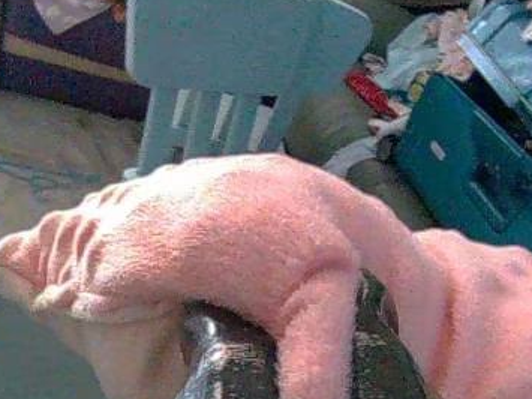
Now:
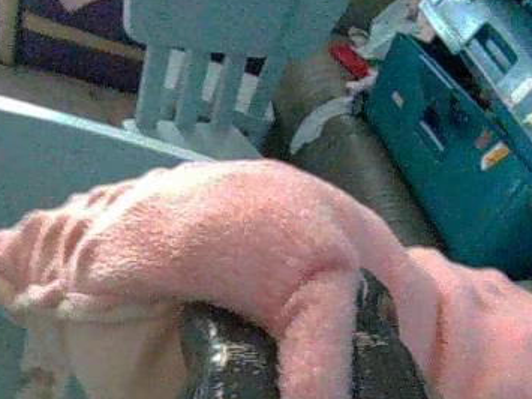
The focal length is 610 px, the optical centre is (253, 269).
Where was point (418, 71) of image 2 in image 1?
[467, 123]
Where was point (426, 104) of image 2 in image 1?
[476, 162]
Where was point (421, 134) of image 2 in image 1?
[472, 196]
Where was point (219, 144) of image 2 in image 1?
hidden
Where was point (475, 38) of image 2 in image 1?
out of view
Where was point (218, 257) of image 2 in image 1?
moved
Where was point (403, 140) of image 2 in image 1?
[448, 200]
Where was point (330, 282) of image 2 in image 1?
moved
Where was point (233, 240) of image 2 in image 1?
moved
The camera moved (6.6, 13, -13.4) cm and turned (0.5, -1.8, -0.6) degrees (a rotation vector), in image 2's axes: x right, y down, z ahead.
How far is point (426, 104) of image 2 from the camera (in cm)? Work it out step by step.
Match in image 1: (476, 162)
Lens distortion: small
Corrected for the turn = (476, 162) rotated by (-0.5, 1.8, 0.6) degrees = (499, 169)
Parallax in x = 499 − 426 = 73 px
Pixels from centre = 499 − 253 = 246 px
Depth = (focal length × move right − pixels from centre × move ahead) / parallax = (610 × 6.6 − 246 × (-13.4)) / 73 = (4026 − (-3296.4)) / 73 = 7322.4 / 73 = 100.3 cm
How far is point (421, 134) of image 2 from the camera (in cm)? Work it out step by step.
Match in image 1: (472, 196)
Lens distortion: small
Corrected for the turn = (472, 196) rotated by (-0.5, 1.8, 0.6) degrees = (494, 203)
Parallax in x = 494 − 421 = 73 px
Pixels from centre = 494 − 253 = 241 px
Depth = (focal length × move right − pixels from centre × move ahead) / parallax = (610 × 6.6 − 241 × (-13.4)) / 73 = (4026 − (-3229.4)) / 73 = 7255.4 / 73 = 99.4 cm
